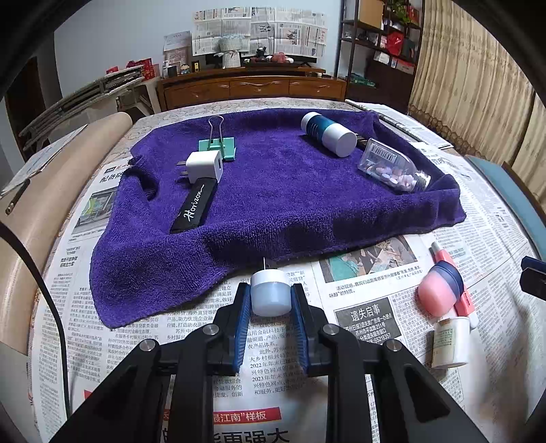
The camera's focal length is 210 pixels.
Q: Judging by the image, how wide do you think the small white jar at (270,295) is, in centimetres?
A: 2.2 cm
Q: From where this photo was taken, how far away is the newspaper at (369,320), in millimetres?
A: 117 mm
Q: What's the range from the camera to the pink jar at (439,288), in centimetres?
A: 11.0 cm
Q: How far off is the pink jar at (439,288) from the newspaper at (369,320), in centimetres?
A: 5.9 cm
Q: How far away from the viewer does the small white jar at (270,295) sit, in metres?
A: 0.107 m
